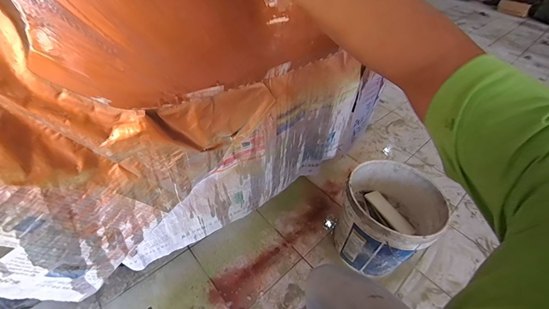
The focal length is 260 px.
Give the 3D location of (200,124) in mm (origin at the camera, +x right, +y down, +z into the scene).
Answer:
(-125, -51, 438)

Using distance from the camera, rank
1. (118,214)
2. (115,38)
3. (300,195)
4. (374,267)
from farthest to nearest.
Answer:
1. (300,195)
2. (374,267)
3. (118,214)
4. (115,38)

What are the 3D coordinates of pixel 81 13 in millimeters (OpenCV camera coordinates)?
(-185, -135, 250)

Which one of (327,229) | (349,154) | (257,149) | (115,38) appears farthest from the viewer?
(349,154)

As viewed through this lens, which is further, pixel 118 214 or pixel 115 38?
pixel 118 214

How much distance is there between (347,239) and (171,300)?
620 millimetres

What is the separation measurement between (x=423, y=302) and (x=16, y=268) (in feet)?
3.636

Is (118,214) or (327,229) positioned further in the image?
(327,229)

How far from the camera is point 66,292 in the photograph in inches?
17.64

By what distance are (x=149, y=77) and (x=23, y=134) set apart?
150 mm

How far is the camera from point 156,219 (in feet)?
1.596

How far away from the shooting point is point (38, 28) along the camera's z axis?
9.46 inches

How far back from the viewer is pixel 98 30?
26.3 cm

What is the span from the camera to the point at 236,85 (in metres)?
0.394

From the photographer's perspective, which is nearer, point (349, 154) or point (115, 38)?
point (115, 38)

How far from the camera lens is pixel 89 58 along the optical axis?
269 mm

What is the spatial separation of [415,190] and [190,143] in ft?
2.759

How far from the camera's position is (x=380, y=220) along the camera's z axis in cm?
91.0

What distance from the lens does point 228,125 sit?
48.9 centimetres

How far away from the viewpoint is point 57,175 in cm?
33.1

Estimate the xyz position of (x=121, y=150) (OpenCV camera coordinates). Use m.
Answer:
(-0.218, -0.005, 0.371)

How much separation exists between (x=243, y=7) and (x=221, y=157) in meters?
0.275

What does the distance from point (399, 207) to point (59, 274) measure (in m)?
0.995
